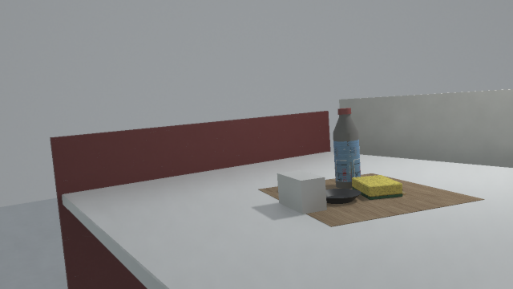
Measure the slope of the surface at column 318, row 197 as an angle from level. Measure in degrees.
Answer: 90°
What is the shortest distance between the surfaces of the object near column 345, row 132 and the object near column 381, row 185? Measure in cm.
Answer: 1.3 cm
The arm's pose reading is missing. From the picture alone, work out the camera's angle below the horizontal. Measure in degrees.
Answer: 6°
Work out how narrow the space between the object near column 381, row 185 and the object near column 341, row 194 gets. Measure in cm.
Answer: 1.1 cm
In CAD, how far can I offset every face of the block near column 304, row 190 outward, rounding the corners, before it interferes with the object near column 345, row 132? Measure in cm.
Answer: 12.9 cm
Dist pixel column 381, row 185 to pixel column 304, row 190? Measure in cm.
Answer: 17.6 cm
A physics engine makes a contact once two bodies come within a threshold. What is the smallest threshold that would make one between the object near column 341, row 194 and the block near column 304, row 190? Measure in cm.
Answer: 1.0 cm
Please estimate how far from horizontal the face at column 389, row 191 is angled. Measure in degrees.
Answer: 89°
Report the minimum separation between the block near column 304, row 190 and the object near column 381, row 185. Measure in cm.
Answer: 10.6 cm
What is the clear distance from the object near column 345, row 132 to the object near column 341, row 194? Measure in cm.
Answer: 6.9 cm
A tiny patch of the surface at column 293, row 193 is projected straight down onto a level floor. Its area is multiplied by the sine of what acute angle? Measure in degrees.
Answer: 0°
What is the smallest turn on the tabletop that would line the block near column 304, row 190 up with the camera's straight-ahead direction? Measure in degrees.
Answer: 20°
